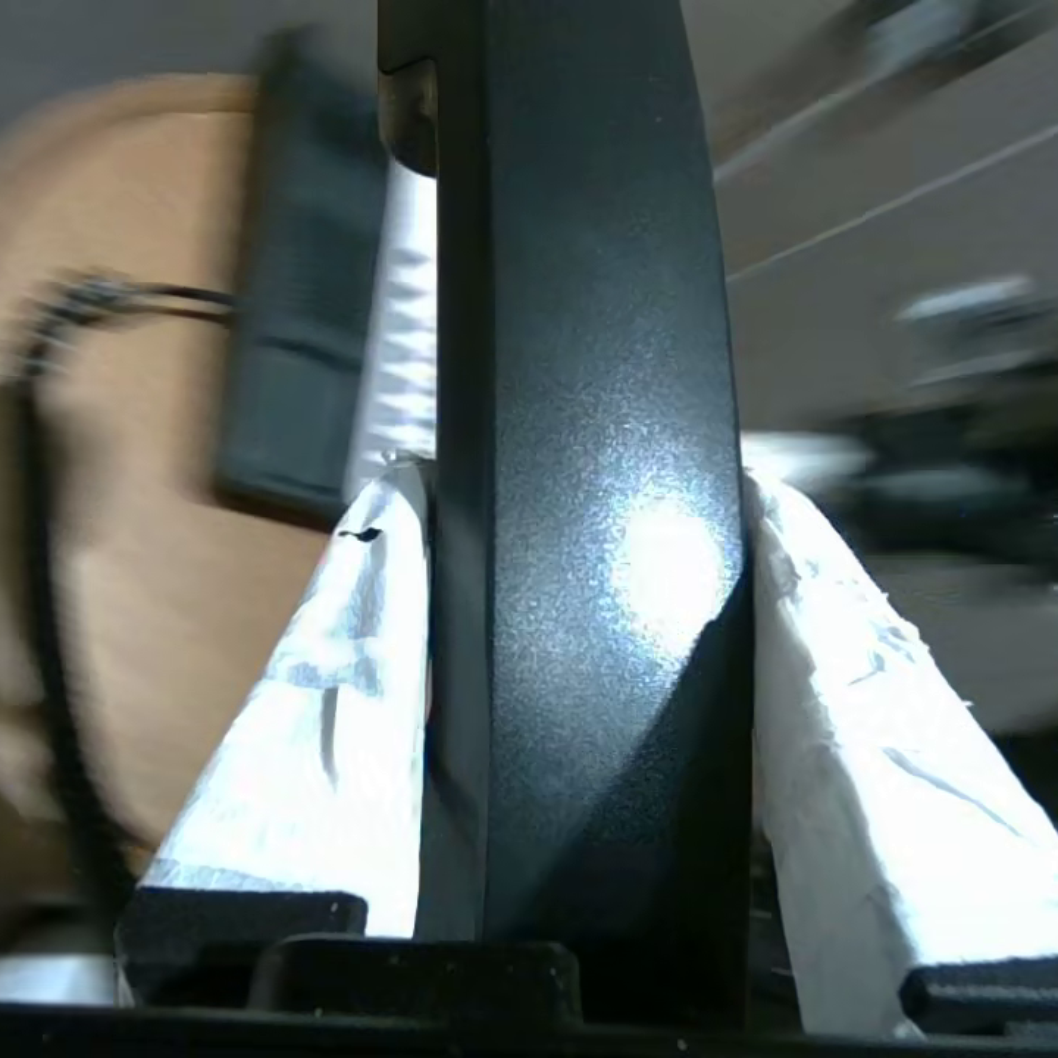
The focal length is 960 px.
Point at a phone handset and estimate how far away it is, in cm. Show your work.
Location: (579, 440)
Endpoints: (435, 518), (741, 505)
Size in the image = √((741 - 435)² + (518 - 505)²) = 306 px
Actual size ≈ 3.2 cm
Distance from the camera = focal length × actual size / size in the image = 960 × 3.2 / 306 = 10.0 cm
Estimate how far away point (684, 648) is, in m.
0.095
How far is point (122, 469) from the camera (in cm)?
37.6
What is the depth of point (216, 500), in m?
0.401
